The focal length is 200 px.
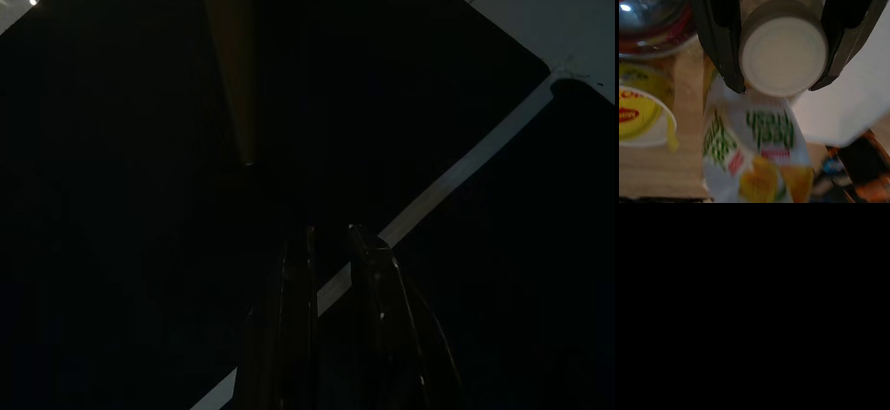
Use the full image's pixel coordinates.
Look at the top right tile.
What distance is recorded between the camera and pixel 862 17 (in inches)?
2.45

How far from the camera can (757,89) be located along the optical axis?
87 millimetres

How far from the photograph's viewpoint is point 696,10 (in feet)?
0.20

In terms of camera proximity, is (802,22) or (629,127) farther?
(629,127)

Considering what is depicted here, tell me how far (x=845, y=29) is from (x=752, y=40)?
0.105 ft

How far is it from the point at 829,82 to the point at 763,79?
0.03 m

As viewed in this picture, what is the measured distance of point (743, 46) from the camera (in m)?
0.07

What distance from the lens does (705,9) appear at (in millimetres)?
61

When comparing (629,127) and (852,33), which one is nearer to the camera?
(852,33)

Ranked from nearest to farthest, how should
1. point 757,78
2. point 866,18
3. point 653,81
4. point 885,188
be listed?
1. point 866,18
2. point 757,78
3. point 653,81
4. point 885,188

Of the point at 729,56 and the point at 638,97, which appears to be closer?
the point at 729,56

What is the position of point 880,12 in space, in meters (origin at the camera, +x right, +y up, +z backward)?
(0.039, 0.028, -0.061)

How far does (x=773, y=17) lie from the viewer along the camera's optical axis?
68 mm

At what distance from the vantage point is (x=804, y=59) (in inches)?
3.00

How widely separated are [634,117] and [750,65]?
0.19 meters

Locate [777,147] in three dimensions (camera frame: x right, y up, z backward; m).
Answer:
(0.015, -0.031, -0.130)

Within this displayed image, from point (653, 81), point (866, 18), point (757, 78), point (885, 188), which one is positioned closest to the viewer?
point (866, 18)

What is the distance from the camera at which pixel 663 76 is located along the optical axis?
8.18 inches

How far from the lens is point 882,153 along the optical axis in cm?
29.9

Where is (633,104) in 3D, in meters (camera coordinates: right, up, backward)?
(-0.126, -0.003, -0.206)

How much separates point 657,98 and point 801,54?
147 mm

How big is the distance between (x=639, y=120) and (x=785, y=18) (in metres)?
0.21
